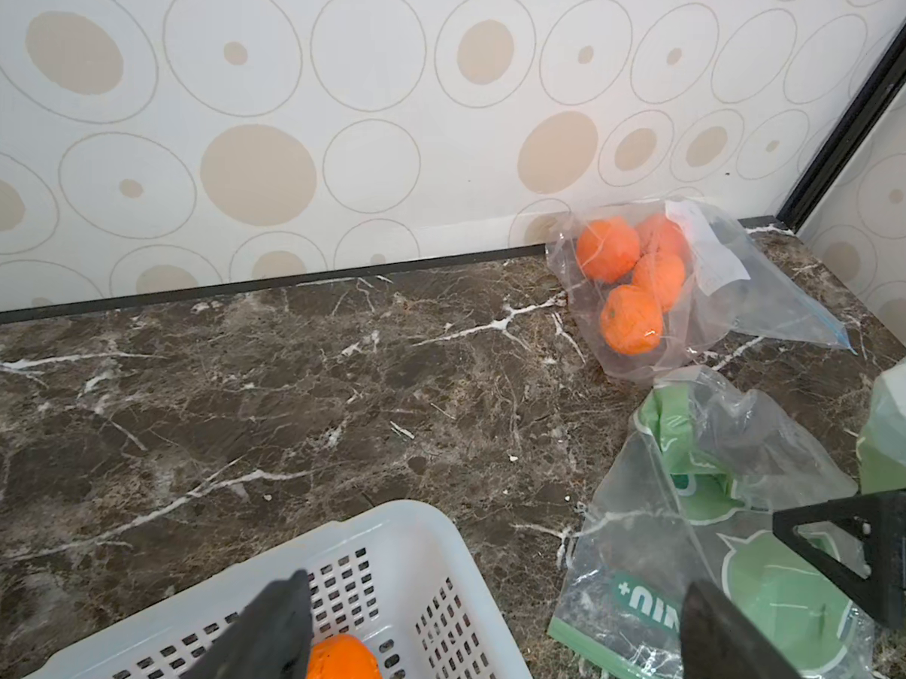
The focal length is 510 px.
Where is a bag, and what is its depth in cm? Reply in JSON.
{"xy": [668, 277], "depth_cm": 55.9}
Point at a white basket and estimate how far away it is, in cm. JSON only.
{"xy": [397, 583], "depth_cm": 32.9}
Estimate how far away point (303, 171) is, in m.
0.52
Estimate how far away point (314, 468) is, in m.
0.43
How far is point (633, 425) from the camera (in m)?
0.47
